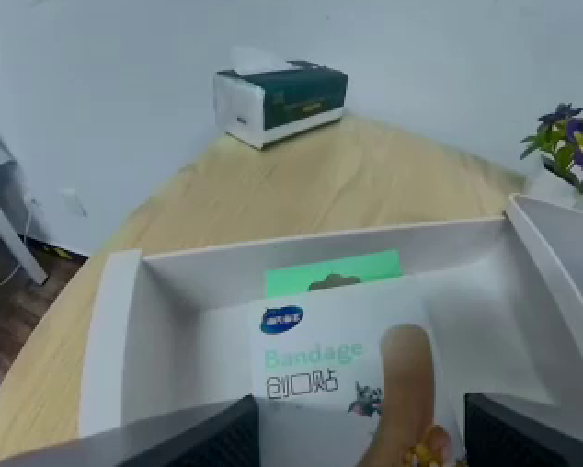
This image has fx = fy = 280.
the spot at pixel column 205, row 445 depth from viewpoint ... 6.6 centimeters
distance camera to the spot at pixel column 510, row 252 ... 15.2 centimeters
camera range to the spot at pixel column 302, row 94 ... 31.8 centimeters
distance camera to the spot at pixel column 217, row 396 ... 13.1 centimeters
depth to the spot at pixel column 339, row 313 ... 10.4 centimeters
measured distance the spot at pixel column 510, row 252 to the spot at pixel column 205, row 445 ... 20.1 centimeters
